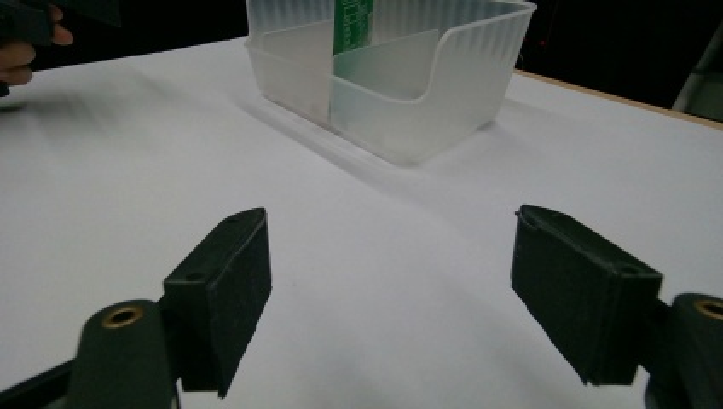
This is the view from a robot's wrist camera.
The depth of the point at (343, 389) is 14.6 cm.
Between the point at (602, 161) and the point at (561, 273), the lens is nearest to the point at (561, 273).
Measured from the camera, the point at (432, 46) is 34.3 cm away.
Given the point at (217, 46) and the point at (179, 365), the farther one from the lens is the point at (217, 46).
A straight line from the point at (179, 365) to the point at (343, 389) would be 9.4 cm long.
The camera is separated from the point at (445, 181) by 25.8 cm.
